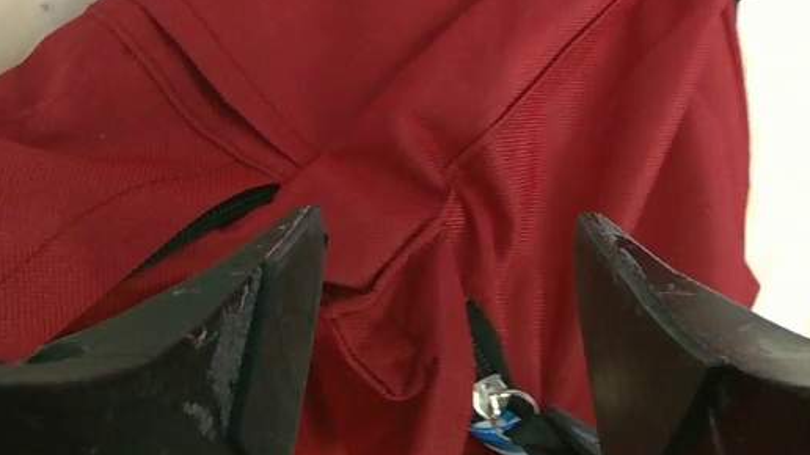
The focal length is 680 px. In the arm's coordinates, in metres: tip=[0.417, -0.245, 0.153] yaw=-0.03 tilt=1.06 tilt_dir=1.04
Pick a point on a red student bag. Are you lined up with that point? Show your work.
Red student bag: pixel (416, 47)
Going straight down, the gripper lands at: (353, 216)
Gap right in the picture ≈ 0.027 m
Gap up in the picture ≈ 0.047 m
Picture right, in the arm's axes = (cos(yaw), sin(yaw)) = (cos(-0.03), sin(-0.03)) = (1.000, -0.030)
Picture up, in the arm's axes = (-sin(yaw), cos(yaw)) = (0.030, 1.000)
Move = gap right × picture right + gap up × picture up = 0.027 × (1.000, -0.030) + 0.047 × (0.030, 1.000) = (0.028, 0.046) m
Goal = tip + move = (0.417, -0.245) + (0.028, 0.046) = (0.445, -0.199) m
Length of the move = √(0.028² + 0.046²) = 0.054 m
Lined up (within 0.02 m)? 0.054 ≥ 0.02, so no
